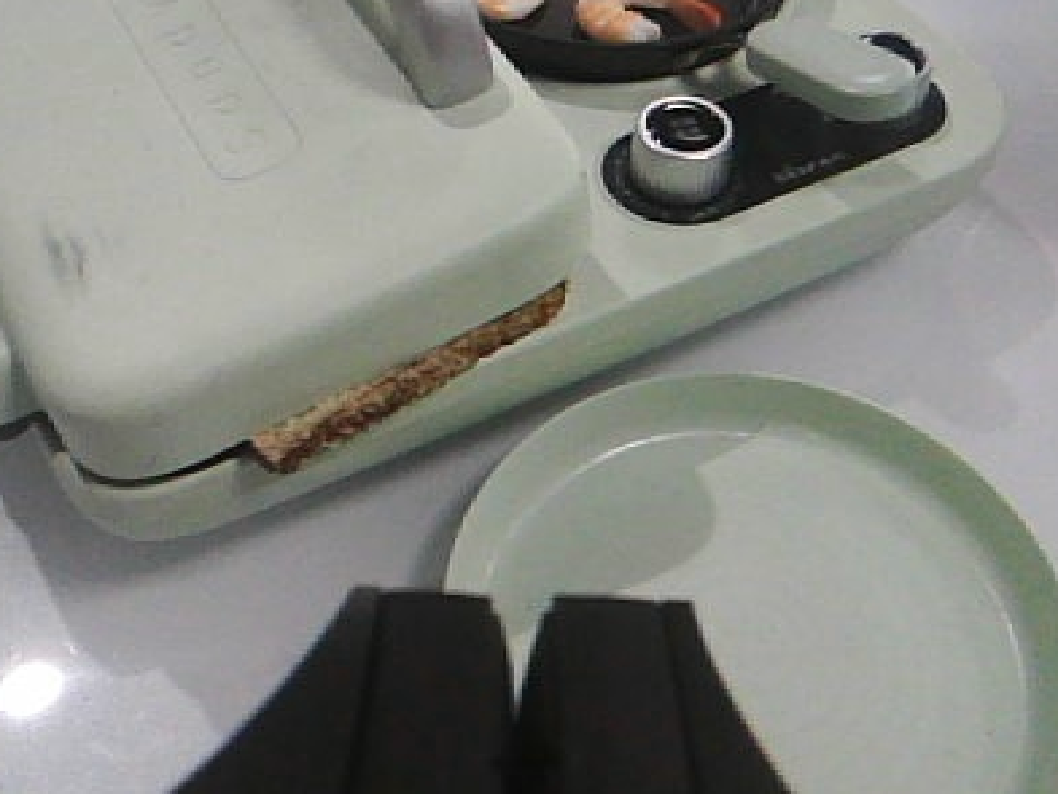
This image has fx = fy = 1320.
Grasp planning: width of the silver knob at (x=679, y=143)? roughly 1.3 inches
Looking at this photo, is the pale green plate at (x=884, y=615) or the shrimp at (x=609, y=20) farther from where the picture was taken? the shrimp
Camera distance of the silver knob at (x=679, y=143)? roughly 17.0 inches
